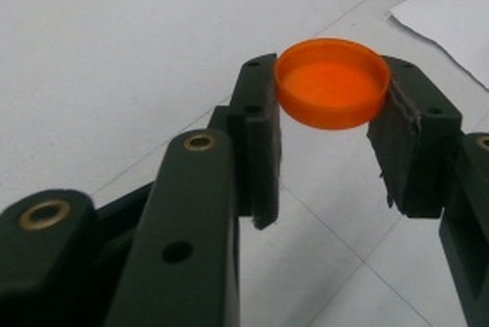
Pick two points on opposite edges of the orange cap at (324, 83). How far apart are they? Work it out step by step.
True size: about 2.6 cm
Edges: (277, 83), (389, 83)
Apparent size = 389 - 277 = 112 px
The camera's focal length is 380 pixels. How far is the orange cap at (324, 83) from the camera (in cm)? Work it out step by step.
Depth = focal length * true size / apparent size = 380 * 2.6 / 112 = 8.8 cm
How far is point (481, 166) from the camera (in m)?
0.064
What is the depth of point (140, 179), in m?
0.152
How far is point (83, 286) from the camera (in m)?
0.051
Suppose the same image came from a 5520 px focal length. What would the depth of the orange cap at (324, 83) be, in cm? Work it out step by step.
Depth = focal length * true size / apparent size = 5520 * 2.6 / 112 = 128.1 cm
